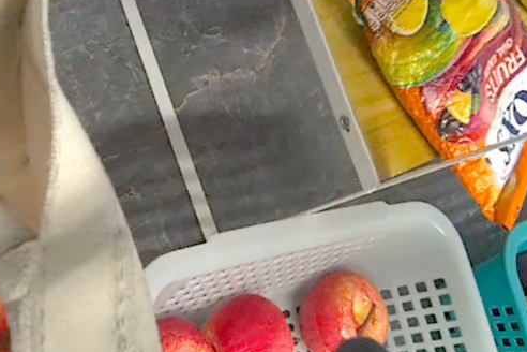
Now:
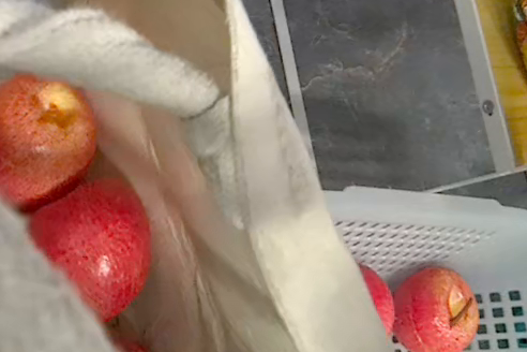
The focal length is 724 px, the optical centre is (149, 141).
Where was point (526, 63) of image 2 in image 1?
[379, 66]
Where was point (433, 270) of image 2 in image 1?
[335, 279]
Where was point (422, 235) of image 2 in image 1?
[312, 253]
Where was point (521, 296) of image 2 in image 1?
[428, 287]
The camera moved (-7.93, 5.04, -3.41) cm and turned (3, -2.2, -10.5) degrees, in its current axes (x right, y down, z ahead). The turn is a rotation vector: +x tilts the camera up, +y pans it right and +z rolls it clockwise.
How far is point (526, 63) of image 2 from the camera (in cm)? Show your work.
Match in image 1: (379, 66)
Lens distortion: small, but non-square pixels can throw off triangulation
Depth ≈ 43.3 cm
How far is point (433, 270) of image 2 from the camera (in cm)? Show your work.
Match in image 1: (335, 279)
Lens distortion: small, but non-square pixels can throw off triangulation
Depth ≈ 52.3 cm
